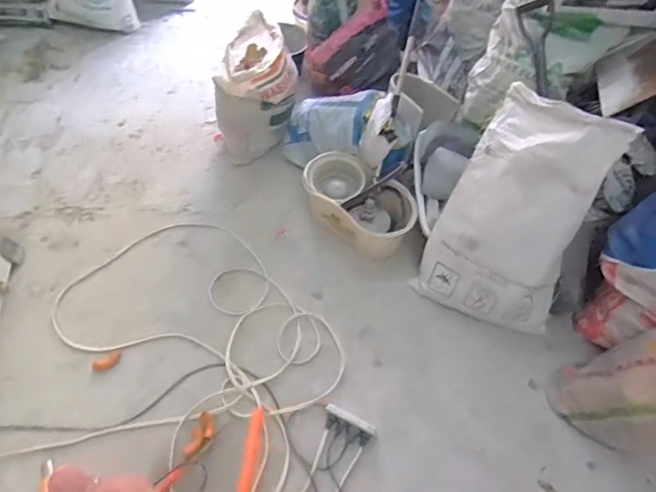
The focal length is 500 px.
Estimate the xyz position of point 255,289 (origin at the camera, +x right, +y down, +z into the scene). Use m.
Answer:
(-0.262, 0.160, 1.823)

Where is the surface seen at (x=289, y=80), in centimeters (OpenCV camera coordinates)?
(-15.3, -65.8, 198.7)

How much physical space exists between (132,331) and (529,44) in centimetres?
171.7

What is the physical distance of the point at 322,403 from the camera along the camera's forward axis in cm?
158.2

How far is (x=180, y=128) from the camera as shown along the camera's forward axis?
95.92 inches

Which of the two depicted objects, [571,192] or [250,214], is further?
[250,214]

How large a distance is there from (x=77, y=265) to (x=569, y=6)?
203.7 centimetres

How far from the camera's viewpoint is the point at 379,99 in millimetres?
1880

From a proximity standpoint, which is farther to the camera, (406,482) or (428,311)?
(428,311)

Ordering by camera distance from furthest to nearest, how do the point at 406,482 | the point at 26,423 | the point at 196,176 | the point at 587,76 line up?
the point at 196,176
the point at 587,76
the point at 26,423
the point at 406,482

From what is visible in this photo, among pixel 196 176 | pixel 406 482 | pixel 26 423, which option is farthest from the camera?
pixel 196 176

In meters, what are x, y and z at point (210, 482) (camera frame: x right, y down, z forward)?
(-0.327, 0.663, 1.407)

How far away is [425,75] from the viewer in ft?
7.403

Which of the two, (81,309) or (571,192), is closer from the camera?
(571,192)

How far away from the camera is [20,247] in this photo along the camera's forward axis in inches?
75.03

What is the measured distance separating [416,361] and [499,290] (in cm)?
36.7

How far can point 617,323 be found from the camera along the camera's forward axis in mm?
1640

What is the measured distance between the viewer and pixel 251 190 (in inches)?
85.94

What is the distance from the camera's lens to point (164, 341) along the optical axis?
1698mm

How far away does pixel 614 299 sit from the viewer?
62.54 inches

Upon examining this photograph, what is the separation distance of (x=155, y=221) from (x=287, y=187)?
573mm

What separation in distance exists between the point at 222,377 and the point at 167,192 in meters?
0.915

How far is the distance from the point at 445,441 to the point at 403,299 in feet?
1.614
